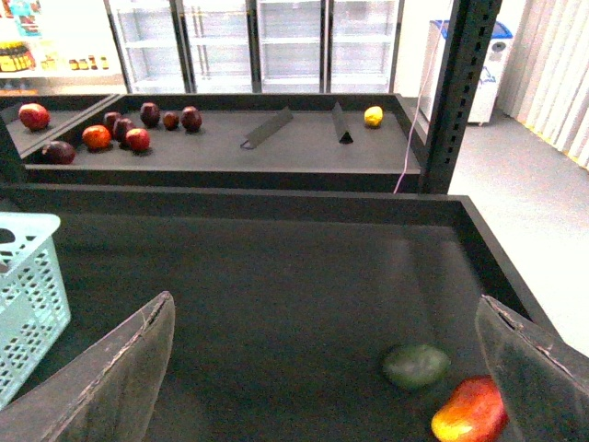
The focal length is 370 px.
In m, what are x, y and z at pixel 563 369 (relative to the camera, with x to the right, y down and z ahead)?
(0.053, 0.028, 0.071)

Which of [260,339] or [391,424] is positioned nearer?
[391,424]

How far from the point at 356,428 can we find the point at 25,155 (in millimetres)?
1164

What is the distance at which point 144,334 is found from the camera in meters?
0.081

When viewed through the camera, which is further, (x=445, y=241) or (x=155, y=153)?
(x=155, y=153)

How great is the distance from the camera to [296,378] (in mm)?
534

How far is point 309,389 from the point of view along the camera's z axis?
519mm

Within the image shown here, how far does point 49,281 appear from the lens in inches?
20.88

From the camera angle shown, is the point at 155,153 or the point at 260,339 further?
the point at 155,153

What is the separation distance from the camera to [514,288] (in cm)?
60.8

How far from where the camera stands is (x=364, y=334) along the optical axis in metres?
0.600

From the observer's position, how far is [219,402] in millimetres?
504

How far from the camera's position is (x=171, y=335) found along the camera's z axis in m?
0.099

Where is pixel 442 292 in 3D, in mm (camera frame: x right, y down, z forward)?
(277, 126, 685)

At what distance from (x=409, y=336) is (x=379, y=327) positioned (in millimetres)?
50

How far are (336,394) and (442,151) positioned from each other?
1.857ft

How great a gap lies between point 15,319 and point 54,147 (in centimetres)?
80.8

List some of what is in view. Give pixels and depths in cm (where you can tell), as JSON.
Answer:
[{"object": "basket", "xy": [28, 296], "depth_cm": 50.7}, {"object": "red-and-yellow fruit", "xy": [467, 412]}]
